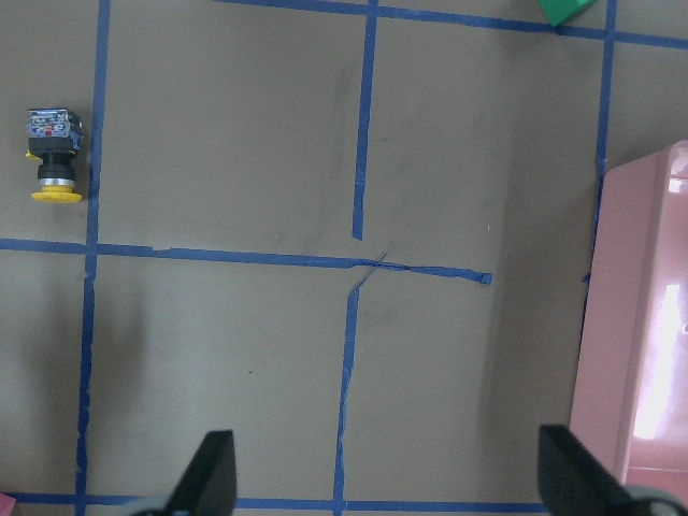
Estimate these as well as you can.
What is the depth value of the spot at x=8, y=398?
18.3 inches
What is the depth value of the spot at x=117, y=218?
18.2 inches
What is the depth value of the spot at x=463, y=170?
19.1 inches
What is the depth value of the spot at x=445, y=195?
19.1 inches
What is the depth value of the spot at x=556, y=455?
5.2 inches
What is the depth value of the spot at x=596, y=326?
18.8 inches
